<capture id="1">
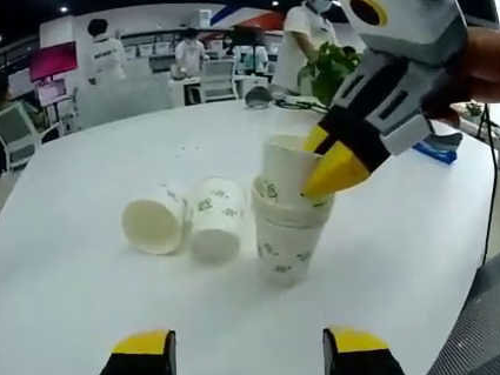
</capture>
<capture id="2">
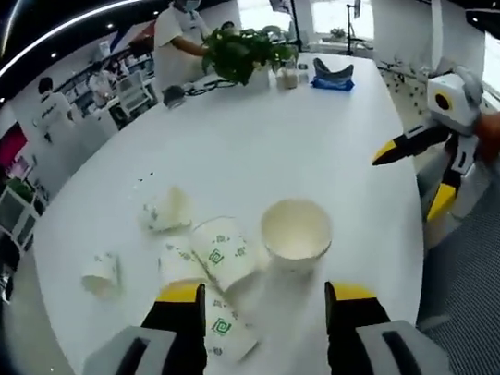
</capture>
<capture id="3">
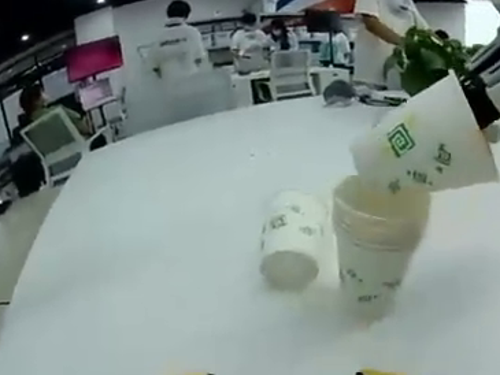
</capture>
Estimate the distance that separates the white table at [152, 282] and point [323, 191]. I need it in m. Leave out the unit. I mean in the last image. 0.28
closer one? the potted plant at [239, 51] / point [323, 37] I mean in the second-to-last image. potted plant at [239, 51]
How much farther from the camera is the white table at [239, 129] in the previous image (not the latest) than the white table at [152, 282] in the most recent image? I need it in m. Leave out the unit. 0.23
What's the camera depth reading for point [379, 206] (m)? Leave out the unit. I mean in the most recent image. 0.20
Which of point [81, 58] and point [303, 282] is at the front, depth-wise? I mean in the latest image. point [303, 282]
